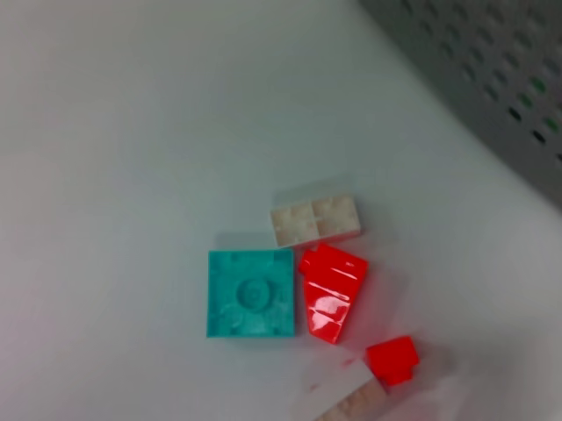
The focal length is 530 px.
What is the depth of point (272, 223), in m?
0.201
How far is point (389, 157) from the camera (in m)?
0.209
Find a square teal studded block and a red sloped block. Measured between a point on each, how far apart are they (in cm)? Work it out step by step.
Square teal studded block: at (249, 292), depth: about 19.3 cm
Red sloped block: at (330, 290), depth: about 18.8 cm
Difference in the image plane: about 2.9 cm
Depth difference = 19.3 - 18.8 = 0.5 cm
Straight-line distance = sqrt(difference in the image plane^2 + depth difference^2) = sqrt(2.9^2 + 0.5^2) = 2.9 cm
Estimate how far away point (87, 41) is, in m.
0.235
